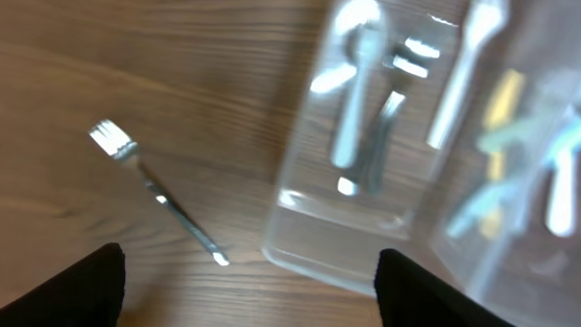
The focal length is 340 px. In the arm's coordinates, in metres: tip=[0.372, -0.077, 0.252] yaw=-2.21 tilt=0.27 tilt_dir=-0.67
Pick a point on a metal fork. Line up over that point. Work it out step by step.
Metal fork: at (486, 20)
Where the gripper would land: (249, 124)
Offset right in the picture ~ 0.233 m
Offset up in the picture ~ 0.106 m
Picture right, in the arm's axes = (cos(yaw), sin(yaw)) = (cos(-2.21), sin(-2.21)) = (-0.597, -0.803)
Picture up, in the arm's axes = (-sin(yaw), cos(yaw)) = (0.803, -0.597)
Move = offset right * picture right + offset up * picture up = 0.233 * (-0.597, -0.803) + 0.106 * (0.803, -0.597) = (-0.054, -0.250) m
New position = tip + move = (0.372, -0.077) + (-0.054, -0.250) = (0.318, -0.327) m
Distance to move = sqrt((-0.054)**2 + (-0.250)**2) = 0.256 m
Lined up before moving (within 0.02 m)? 0.256 >= 0.02, so no
